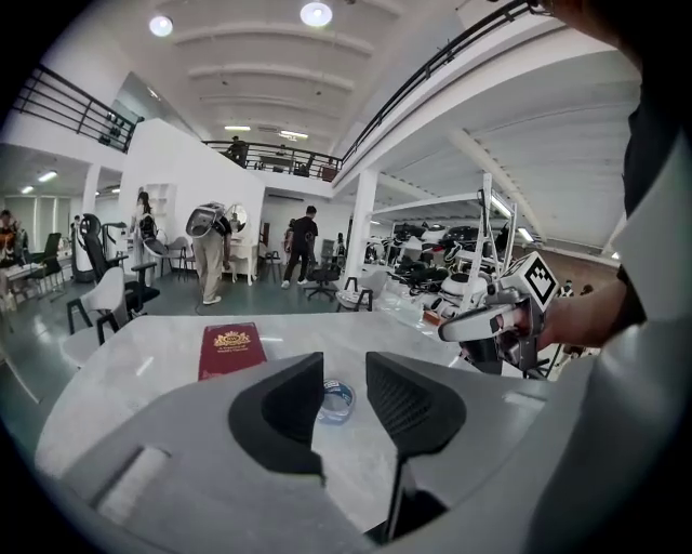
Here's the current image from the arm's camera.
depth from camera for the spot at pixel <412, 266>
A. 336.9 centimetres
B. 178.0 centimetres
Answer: B
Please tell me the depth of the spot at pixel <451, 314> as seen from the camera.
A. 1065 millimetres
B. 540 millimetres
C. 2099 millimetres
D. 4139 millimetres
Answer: A
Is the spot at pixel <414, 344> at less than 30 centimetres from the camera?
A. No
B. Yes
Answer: A
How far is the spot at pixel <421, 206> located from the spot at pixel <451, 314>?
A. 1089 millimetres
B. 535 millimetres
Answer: A
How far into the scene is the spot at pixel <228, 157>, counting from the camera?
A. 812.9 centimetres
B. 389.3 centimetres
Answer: B
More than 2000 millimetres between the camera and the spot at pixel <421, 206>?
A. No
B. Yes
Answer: A
